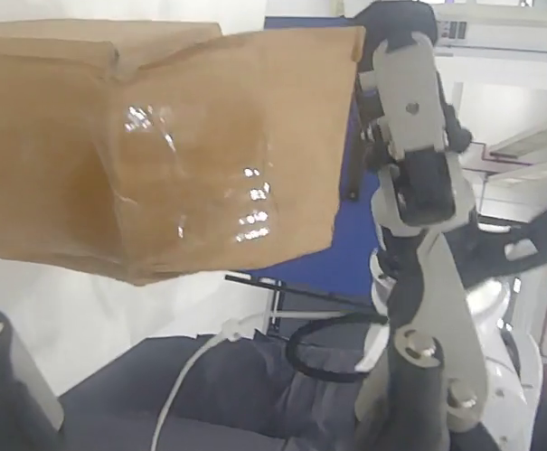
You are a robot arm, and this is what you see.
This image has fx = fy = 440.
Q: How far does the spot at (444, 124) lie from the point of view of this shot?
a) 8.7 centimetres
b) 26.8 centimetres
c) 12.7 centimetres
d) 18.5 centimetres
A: d) 18.5 centimetres
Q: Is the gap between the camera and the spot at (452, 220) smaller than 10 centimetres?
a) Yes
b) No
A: b) No
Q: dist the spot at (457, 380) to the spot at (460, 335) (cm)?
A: 1.2 centimetres.
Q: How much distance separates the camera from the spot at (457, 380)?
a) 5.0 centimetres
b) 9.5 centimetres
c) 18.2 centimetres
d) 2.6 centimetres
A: b) 9.5 centimetres
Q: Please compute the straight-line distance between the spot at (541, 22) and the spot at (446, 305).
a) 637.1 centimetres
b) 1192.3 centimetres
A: a) 637.1 centimetres
